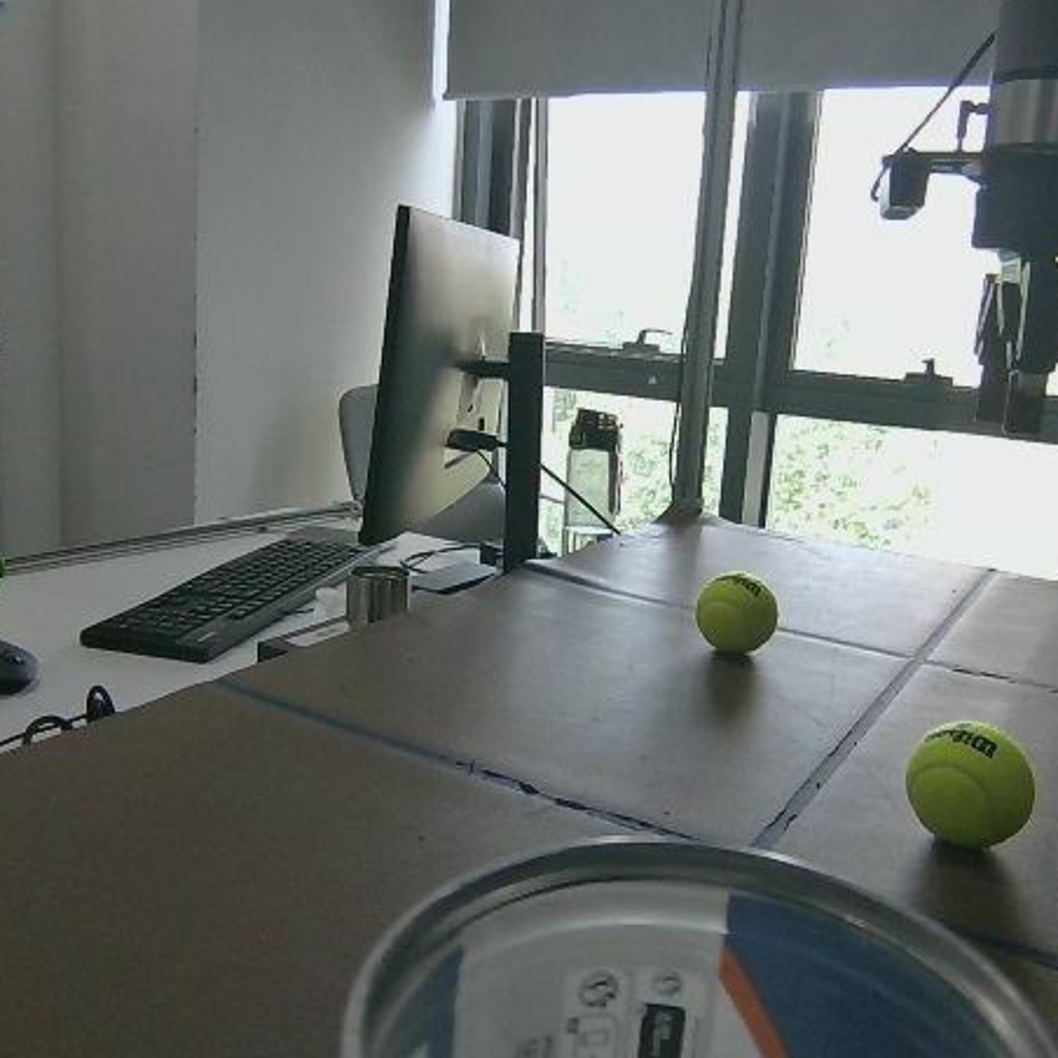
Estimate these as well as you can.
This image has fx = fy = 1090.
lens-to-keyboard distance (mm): 1210
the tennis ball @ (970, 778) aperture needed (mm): 64
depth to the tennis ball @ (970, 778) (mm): 572
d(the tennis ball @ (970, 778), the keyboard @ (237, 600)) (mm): 870
